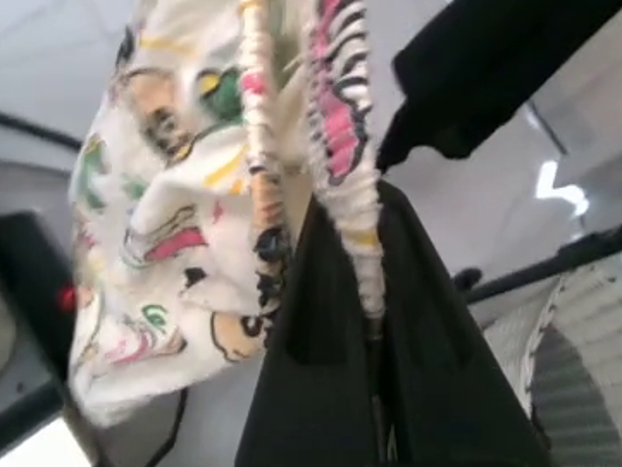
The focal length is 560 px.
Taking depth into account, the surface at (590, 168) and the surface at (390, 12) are 63 centimetres apart.
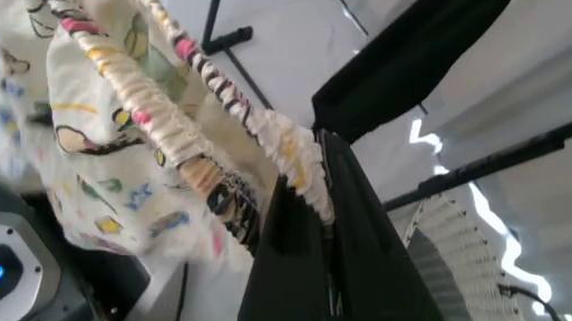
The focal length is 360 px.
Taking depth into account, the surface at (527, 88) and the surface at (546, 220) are 50 centimetres apart.
